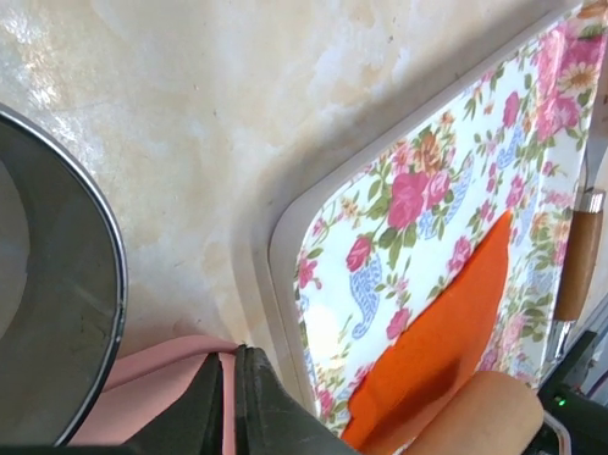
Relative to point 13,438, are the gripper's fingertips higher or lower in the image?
higher

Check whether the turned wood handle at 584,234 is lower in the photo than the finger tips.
no

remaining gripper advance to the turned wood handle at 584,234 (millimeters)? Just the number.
161

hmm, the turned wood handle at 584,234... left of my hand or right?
right

